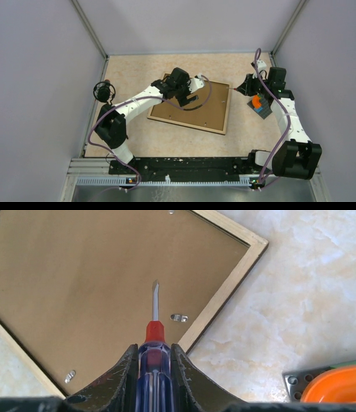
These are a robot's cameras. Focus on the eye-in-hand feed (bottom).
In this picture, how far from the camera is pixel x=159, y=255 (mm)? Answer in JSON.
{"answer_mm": 344}
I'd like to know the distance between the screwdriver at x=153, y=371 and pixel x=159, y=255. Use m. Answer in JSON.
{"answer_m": 0.241}
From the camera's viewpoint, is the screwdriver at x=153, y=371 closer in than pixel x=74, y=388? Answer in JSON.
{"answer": true}
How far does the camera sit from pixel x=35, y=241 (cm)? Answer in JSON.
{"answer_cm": 41.3}
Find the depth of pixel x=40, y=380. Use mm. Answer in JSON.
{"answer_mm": 364}
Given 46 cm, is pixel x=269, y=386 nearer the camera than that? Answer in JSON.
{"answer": true}
